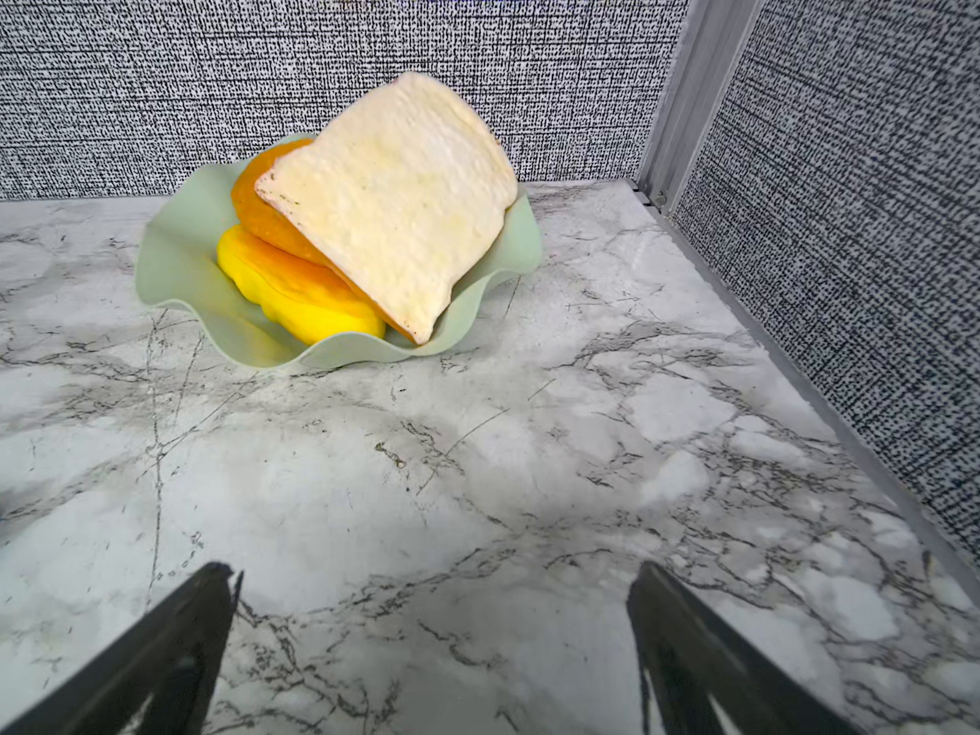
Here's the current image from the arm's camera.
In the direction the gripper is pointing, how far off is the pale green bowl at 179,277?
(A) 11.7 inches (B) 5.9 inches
(B)

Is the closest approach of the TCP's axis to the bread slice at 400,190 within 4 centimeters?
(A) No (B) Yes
(A)

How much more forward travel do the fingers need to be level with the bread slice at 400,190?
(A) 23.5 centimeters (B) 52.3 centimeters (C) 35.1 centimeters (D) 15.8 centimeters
(D)

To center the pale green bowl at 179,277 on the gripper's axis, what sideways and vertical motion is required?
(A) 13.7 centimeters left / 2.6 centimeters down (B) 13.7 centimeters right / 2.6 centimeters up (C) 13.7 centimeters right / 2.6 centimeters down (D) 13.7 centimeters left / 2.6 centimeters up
(D)

